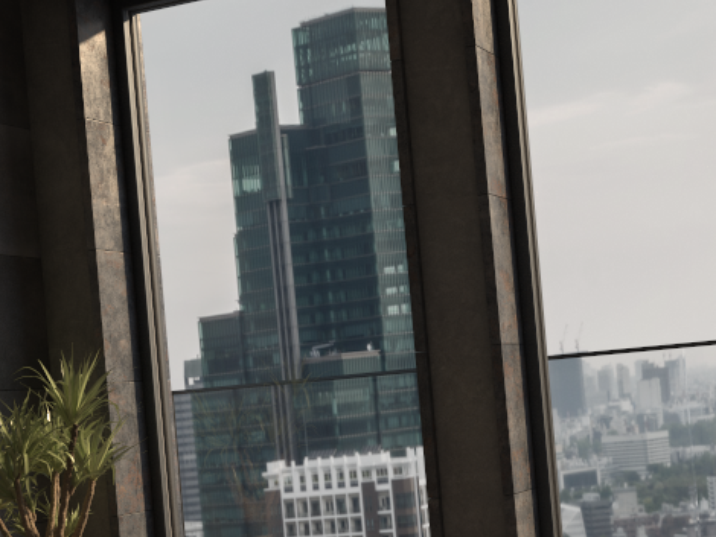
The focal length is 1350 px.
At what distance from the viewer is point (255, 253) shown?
20.4 feet

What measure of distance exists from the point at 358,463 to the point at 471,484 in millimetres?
707

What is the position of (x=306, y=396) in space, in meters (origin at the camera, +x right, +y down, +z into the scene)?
(-0.23, 0.57, 6.06)

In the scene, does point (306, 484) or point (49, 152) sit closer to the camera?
point (306, 484)

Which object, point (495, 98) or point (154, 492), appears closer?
point (495, 98)

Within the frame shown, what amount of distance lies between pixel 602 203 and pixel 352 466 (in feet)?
5.27

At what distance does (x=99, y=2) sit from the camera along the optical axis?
6.52 metres

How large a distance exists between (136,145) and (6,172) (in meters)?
0.59

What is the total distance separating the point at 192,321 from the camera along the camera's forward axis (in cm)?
636

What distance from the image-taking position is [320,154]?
6.08 meters

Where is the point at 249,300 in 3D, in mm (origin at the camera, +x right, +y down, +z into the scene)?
(-488, 150, 6221)

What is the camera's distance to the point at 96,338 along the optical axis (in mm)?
6228

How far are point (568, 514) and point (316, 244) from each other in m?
1.66

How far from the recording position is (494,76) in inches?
220

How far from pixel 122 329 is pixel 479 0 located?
2.23 meters

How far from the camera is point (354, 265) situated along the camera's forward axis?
5.98 metres

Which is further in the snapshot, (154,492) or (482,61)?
(154,492)

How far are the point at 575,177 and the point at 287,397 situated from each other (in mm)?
1650

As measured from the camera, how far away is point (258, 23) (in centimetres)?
626

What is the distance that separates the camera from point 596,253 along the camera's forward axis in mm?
5464

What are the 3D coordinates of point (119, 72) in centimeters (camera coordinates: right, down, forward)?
(-110, -91, 655)

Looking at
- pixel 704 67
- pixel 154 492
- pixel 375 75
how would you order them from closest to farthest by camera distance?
pixel 704 67
pixel 375 75
pixel 154 492

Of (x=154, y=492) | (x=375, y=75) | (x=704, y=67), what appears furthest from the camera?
(x=154, y=492)
